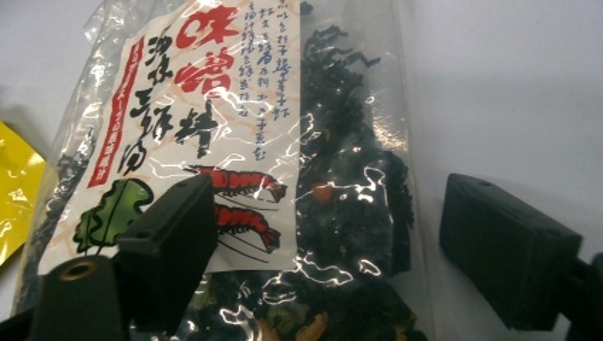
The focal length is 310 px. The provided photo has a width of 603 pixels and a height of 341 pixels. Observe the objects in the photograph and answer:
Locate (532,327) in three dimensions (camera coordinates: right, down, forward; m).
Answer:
(0.048, 0.032, 0.063)

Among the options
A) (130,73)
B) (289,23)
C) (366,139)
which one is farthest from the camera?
(130,73)

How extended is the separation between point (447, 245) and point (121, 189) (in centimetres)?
11.5

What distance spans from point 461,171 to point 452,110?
0.080ft

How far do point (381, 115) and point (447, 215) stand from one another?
0.036 m

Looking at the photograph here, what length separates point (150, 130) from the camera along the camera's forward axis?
12.3cm

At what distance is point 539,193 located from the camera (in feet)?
0.325

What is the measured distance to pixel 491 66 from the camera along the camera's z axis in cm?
11.7

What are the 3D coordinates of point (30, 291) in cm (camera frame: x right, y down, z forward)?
(-8.7, 3.9, 9.9)

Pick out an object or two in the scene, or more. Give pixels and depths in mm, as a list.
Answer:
- bag (285, 142): 103 mm

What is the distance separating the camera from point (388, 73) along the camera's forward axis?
0.345ft

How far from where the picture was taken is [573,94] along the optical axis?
0.346 ft

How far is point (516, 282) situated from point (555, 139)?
0.218 ft

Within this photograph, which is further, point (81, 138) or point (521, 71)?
point (81, 138)

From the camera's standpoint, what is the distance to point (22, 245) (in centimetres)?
16.0

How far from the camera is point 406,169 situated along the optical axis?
9.1 centimetres

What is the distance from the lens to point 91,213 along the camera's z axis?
0.382 feet
